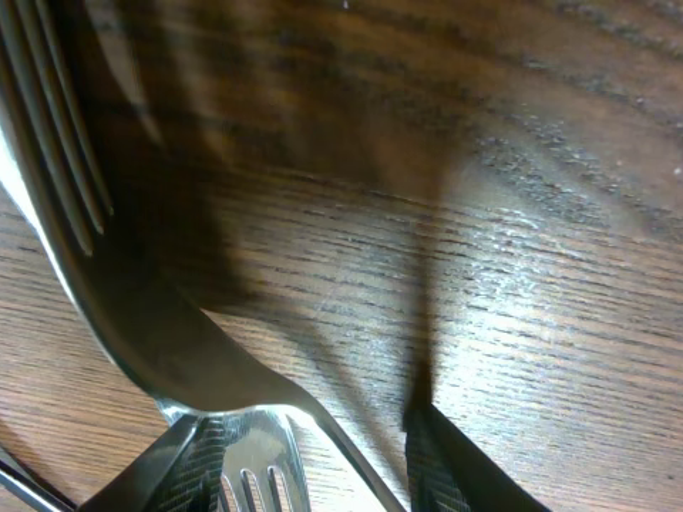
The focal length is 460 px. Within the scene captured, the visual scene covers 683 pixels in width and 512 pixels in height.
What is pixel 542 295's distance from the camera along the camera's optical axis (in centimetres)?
7.9

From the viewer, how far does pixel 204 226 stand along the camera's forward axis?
7.2 centimetres

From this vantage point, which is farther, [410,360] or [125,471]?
[410,360]

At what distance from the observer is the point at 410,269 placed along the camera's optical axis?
7.7 cm

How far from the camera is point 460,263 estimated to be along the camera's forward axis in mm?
76

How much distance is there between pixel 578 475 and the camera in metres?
0.11

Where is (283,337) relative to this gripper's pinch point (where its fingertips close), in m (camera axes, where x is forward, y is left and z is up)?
(-0.009, 0.004, 0.019)

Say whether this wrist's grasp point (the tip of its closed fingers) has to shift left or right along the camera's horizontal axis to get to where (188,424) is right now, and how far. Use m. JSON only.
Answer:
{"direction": "left", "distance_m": 0.019}

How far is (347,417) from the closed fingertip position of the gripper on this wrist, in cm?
0.9

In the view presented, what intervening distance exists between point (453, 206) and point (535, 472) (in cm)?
7.3

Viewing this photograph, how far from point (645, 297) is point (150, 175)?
82mm

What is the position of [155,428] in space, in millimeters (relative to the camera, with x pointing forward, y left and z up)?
(102, 42, -39)

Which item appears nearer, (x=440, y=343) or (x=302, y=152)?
(x=302, y=152)

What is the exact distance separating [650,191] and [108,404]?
0.354 feet

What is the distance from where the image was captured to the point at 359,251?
75mm

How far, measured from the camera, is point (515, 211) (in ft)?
0.23

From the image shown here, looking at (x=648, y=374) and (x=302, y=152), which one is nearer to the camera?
(x=302, y=152)

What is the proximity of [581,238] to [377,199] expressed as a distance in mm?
32

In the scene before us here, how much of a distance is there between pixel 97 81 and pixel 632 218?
7.9 centimetres

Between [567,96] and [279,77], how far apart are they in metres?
0.04

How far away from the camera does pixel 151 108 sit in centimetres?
6.2

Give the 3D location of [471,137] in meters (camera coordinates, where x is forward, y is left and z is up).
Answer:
(0.064, -0.018, 0.016)

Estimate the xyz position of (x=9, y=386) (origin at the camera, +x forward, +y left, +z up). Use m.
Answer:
(0.095, 0.072, -0.028)

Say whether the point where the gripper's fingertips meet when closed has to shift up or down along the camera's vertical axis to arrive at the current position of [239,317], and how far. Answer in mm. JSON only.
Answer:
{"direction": "up", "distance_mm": 23}

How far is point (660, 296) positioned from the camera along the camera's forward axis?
79mm
